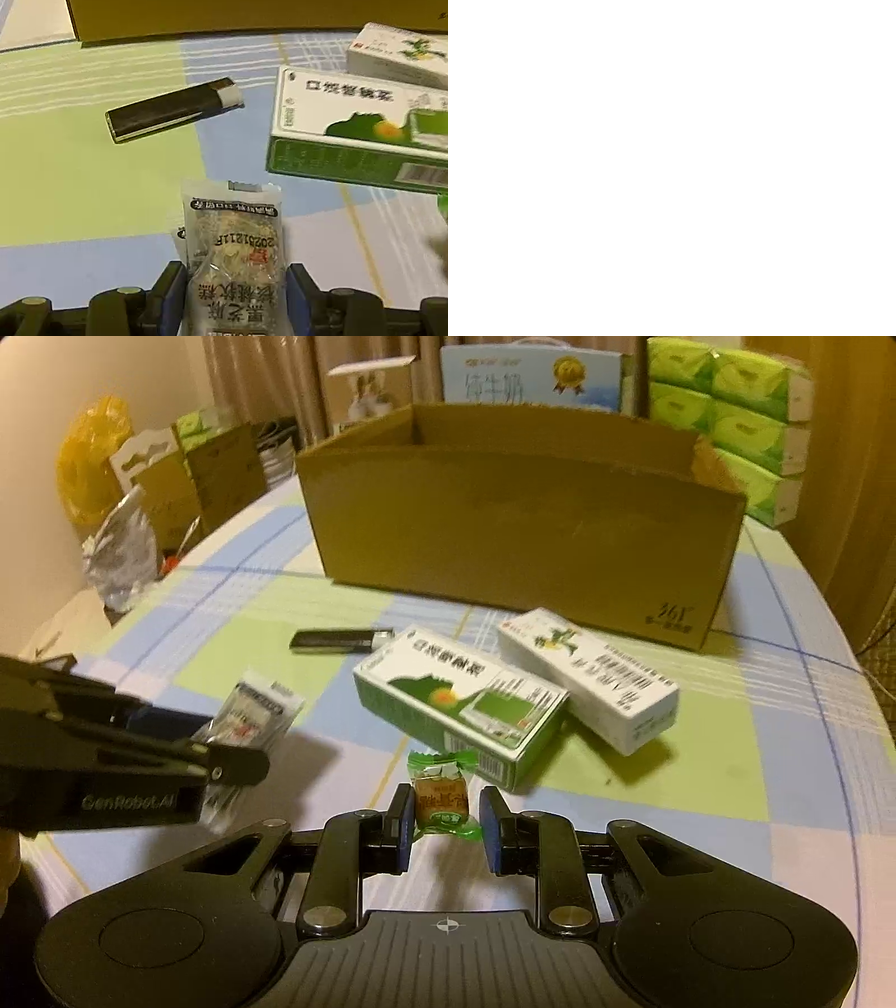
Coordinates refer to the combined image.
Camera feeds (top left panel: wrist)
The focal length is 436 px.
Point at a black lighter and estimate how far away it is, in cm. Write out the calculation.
Location: (173, 111)
Opposite edges: (108, 128), (239, 90)
Size in pixels = √((239 - 108)² + (128 - 90)²) = 136 px
True size ≈ 8.1 cm
Depth = focal length × true size / size in pixels = 436 × 8.1 / 136 = 26.0 cm
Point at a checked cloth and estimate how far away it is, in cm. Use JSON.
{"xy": [15, 158], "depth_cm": 23.1}
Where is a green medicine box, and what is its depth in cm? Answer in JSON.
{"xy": [373, 134], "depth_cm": 21.2}
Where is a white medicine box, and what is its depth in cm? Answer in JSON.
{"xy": [442, 76], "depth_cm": 23.6}
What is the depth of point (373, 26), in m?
0.277
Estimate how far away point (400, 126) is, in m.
0.216
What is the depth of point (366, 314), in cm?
9.0
